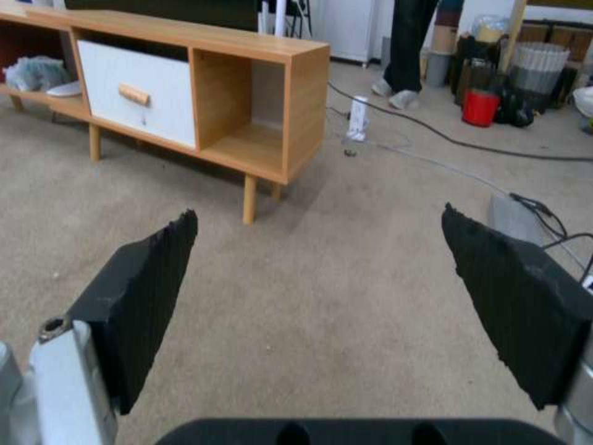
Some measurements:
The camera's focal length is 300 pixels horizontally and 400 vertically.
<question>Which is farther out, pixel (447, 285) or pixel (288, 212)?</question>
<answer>pixel (288, 212)</answer>
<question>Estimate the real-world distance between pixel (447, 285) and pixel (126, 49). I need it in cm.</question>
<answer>around 108.4cm</answer>
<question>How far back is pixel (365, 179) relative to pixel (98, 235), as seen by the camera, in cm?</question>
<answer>around 40.9cm</answer>
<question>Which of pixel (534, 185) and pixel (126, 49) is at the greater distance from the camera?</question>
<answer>pixel (534, 185)</answer>
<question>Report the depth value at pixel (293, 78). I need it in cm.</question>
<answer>around 71.0cm</answer>
